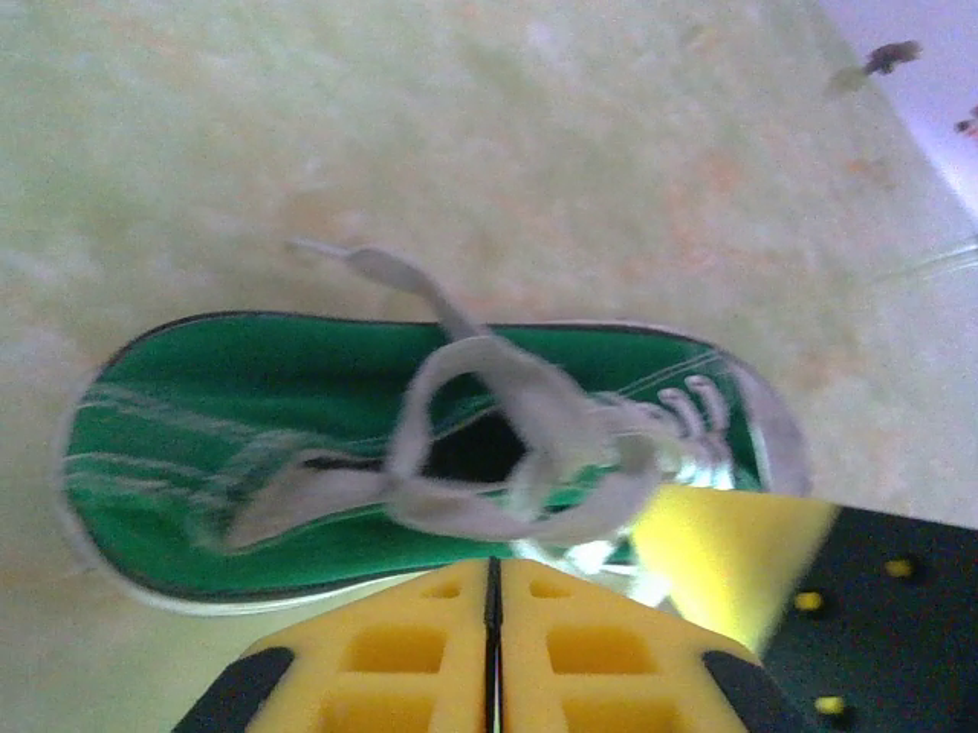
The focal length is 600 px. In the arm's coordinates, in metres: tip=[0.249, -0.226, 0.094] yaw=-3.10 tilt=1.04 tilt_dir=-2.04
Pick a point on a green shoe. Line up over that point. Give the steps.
Green shoe: at (280, 405)
Spot straight below the gripper: (299, 558)
Gap right in the picture ~ -0.023 m
Gap up in the picture ~ 0.029 m
Picture right, in the arm's axes = (cos(yaw), sin(yaw)) = (cos(-3.10), sin(-3.10)) = (-0.999, -0.042)
Picture up, in the arm's axes = (-sin(yaw), cos(yaw)) = (0.042, -0.999)
Move = gap right * picture right + gap up * picture up = -0.023 * (-0.999, -0.042) + 0.029 * (0.042, -0.999) = (0.024, -0.028) m
New position = tip + move = (0.249, -0.226) + (0.024, -0.028) = (0.273, -0.254) m
Distance to move = sqrt(0.024**2 + (-0.028)**2) = 0.037 m
Lined up already (within 0.02 m)? 0.037 >= 0.02, so no
